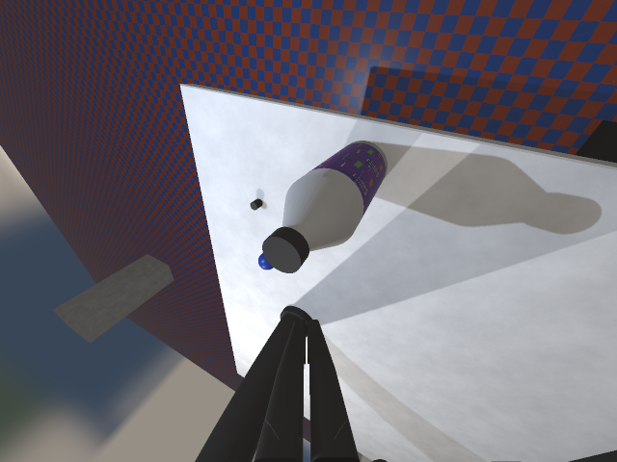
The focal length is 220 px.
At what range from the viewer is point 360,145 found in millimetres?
263

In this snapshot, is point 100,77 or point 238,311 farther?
point 100,77

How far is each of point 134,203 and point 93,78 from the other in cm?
98.4

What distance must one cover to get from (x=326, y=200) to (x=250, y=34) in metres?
1.11

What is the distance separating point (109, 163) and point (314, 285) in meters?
2.33

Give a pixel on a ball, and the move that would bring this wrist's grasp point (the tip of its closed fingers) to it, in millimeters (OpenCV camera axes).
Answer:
(264, 263), offset (-88, 18, 335)

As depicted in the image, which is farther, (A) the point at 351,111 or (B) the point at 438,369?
(A) the point at 351,111

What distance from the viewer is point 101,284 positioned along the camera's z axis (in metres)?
2.15

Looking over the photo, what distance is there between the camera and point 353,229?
0.19 metres

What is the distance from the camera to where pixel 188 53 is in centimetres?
107.3

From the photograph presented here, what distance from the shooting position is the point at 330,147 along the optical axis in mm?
311

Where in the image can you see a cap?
(256, 204)

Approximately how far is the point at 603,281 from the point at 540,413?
0.974ft

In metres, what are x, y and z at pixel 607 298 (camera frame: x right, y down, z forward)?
(0.346, 0.079, 0.258)

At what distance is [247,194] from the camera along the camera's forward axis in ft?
1.40

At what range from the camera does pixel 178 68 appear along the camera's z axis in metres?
1.14

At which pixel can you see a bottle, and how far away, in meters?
(326, 205), 0.166 meters

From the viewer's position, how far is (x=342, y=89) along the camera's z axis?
867 millimetres

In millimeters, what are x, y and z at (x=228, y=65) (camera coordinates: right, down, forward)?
(-362, -753, 1017)

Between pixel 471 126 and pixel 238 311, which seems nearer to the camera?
pixel 238 311
